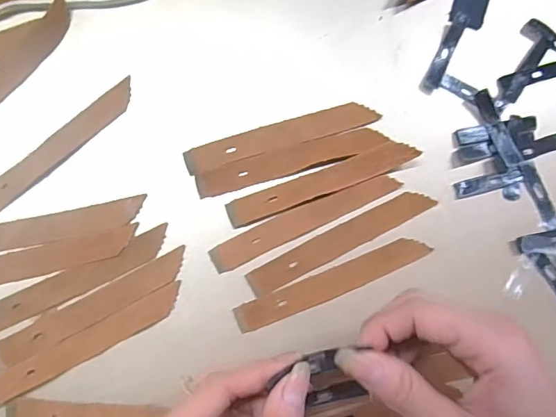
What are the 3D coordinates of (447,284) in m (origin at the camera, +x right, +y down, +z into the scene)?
(0.105, 0.047, 0.297)

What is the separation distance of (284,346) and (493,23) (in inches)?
9.88

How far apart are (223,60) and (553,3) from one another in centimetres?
22.4

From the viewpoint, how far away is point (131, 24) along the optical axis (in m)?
0.30

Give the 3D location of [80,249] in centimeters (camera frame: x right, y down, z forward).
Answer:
(-11.9, 2.5, 28.3)

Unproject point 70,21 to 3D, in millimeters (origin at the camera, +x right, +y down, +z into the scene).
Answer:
(-131, -118, 297)

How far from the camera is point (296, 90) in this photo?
1.003ft

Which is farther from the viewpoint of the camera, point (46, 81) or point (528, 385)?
point (46, 81)

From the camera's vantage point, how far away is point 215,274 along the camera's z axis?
290 millimetres

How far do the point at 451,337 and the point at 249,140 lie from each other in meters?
0.16

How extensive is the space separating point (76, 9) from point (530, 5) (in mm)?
298

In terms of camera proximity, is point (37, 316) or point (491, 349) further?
point (37, 316)

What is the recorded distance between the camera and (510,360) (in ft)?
0.68

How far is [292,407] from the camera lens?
0.716 feet

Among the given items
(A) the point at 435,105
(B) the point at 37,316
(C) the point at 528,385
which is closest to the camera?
(C) the point at 528,385

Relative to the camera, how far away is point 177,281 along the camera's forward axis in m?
0.29

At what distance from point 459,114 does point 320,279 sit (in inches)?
5.52

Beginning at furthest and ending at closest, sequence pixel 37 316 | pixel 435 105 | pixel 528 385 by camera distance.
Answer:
pixel 435 105 → pixel 37 316 → pixel 528 385

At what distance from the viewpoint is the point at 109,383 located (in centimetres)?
27.7

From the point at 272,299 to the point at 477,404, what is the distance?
125 mm

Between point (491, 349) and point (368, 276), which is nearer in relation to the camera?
point (491, 349)

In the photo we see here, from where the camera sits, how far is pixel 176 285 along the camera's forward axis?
28.8 centimetres

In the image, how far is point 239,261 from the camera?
0.29 metres
